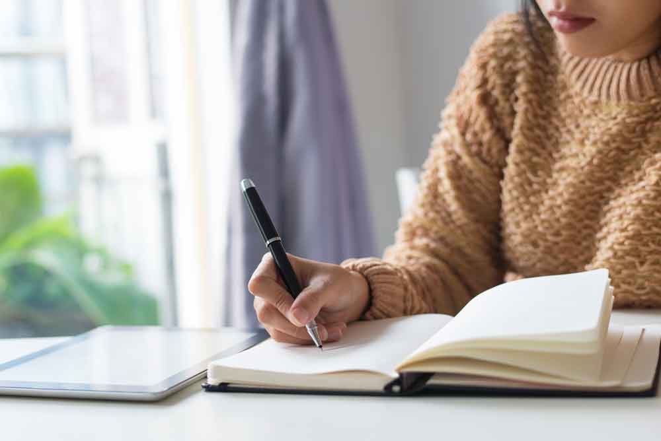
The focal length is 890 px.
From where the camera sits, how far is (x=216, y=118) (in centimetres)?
229

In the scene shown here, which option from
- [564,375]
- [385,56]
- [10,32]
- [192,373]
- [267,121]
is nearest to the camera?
[564,375]

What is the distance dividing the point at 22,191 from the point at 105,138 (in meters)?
0.96

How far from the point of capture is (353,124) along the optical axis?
2318 mm

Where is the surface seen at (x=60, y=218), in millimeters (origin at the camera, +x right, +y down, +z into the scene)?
(-1108, -7, 3666)

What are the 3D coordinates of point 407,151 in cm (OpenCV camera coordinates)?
(23, -20, 262)

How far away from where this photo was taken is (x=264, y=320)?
85 centimetres

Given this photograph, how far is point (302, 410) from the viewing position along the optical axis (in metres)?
0.65

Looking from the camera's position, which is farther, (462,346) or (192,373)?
(192,373)

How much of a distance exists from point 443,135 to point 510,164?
0.12 m

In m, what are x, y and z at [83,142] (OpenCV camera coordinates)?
(-0.92, -0.29, 3.32)

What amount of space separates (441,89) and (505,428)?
199 centimetres

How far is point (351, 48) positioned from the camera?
2.51 metres

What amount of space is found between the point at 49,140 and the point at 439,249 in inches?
115

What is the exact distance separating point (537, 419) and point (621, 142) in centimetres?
62

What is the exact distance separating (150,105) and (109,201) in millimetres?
907

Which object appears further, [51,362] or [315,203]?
[315,203]

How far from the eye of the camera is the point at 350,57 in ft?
8.24

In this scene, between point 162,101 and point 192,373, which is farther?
point 162,101

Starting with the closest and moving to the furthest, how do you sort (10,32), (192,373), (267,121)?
(192,373) → (267,121) → (10,32)

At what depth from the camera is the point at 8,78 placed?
3680mm

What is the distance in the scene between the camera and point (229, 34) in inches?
87.3

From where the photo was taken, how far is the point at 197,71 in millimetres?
2275
